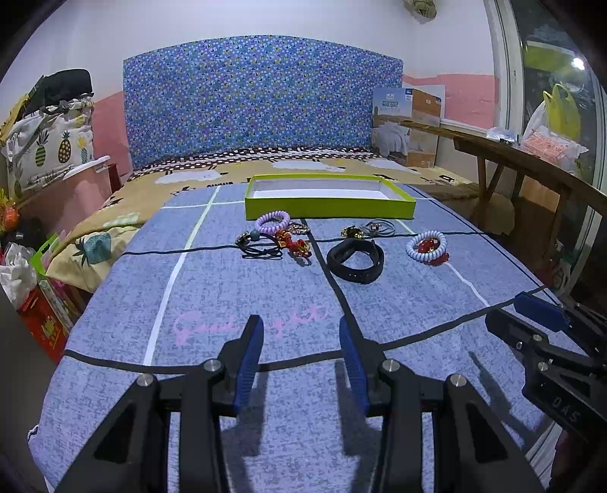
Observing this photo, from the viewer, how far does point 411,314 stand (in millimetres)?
182

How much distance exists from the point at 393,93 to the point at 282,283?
1.526 meters

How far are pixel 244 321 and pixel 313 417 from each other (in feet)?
0.302

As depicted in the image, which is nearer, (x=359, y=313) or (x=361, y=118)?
(x=359, y=313)

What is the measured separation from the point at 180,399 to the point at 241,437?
0.061 meters

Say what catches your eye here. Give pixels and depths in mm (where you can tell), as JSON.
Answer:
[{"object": "cardboard box", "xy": [395, 109], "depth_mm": 1157}, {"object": "white coil bracelet", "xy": [426, 245]}, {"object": "empty lime-green box", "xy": [328, 208], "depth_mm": 343}, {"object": "purple coil bracelet", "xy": [272, 222]}, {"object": "cloth", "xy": [247, 288], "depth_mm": 210}, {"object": "black wristband", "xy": [356, 261], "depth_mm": 250}]

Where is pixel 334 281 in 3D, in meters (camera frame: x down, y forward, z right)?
(0.020, 0.220, 0.032)

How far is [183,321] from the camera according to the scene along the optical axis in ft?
0.554

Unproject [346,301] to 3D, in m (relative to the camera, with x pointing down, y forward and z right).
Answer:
(0.035, 0.195, 0.039)

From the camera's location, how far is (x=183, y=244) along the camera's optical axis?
10.82 inches

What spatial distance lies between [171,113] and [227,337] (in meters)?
1.524

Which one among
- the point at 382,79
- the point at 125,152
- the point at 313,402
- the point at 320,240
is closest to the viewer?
the point at 313,402

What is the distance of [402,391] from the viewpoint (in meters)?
0.062

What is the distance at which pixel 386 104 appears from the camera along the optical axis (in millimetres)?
1206

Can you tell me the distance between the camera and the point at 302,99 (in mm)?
1253

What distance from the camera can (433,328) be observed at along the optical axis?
0.167 meters

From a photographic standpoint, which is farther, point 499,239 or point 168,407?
point 499,239

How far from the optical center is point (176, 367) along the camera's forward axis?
0.133 meters
